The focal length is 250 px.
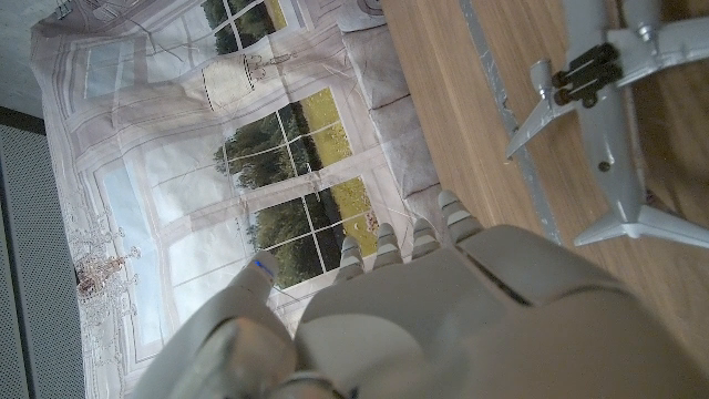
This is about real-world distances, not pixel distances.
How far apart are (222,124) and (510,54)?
0.55 meters

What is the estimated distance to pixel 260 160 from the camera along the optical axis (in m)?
0.52

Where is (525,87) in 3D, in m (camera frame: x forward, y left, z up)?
(0.197, -0.141, 0.087)

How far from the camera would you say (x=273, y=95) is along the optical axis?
1.816 feet

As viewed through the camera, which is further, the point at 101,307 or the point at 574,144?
the point at 101,307

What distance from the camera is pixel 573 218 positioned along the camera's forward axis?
0.19 meters

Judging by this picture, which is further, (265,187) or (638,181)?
(265,187)

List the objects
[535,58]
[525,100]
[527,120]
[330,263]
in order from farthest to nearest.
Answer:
[330,263], [525,100], [535,58], [527,120]

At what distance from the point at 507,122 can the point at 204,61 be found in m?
0.67

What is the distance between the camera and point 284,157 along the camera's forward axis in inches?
20.69

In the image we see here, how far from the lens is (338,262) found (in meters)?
0.47

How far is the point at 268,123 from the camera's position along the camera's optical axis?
0.55 m

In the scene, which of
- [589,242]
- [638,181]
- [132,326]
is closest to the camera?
[638,181]

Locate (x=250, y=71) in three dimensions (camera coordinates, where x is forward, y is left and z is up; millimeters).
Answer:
(571, 227, 286)

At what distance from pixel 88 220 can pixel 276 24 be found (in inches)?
23.66

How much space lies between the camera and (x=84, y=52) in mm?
635

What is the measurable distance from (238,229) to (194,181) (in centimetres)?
13.7

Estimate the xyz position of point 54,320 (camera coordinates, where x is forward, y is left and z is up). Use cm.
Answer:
(56.6, 67.4, -24.2)

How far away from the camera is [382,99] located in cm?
52.7

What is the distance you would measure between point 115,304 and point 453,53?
0.77 meters

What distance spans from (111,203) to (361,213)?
1.802 ft

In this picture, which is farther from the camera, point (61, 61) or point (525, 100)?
point (61, 61)

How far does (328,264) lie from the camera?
46.4 cm
